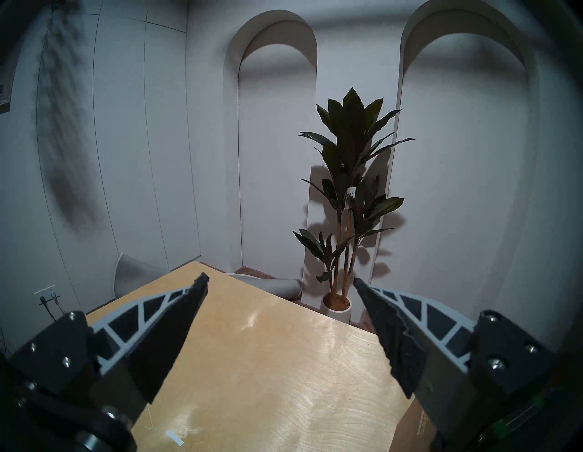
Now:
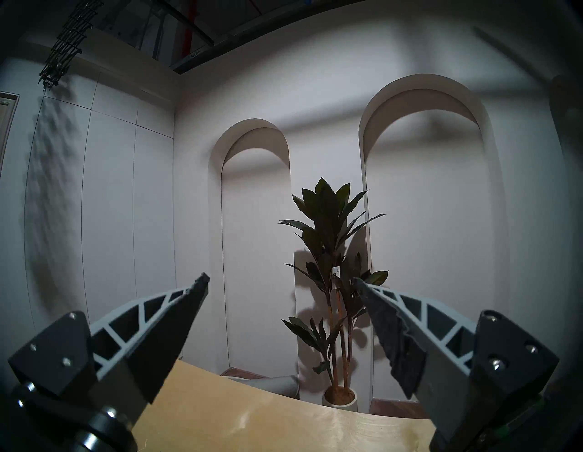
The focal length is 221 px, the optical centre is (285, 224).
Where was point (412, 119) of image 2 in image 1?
[461, 38]
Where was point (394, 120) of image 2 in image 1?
[442, 35]
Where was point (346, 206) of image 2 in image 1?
[374, 125]
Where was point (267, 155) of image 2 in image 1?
[292, 53]
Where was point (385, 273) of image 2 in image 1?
[401, 200]
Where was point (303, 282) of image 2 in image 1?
[317, 198]
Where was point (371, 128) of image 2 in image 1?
[415, 38]
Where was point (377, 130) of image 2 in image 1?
[421, 41]
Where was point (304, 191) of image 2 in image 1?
[331, 101]
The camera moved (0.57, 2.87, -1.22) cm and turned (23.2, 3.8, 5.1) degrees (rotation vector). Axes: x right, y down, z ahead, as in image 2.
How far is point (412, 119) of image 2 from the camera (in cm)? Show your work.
Same point in image 1: (461, 38)
Lens distortion: too large to triangulate
Estimated depth ≈ 140.0 cm
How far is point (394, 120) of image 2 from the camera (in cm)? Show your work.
Same point in image 1: (442, 35)
Lens distortion: too large to triangulate
Estimated depth ≈ 145.4 cm
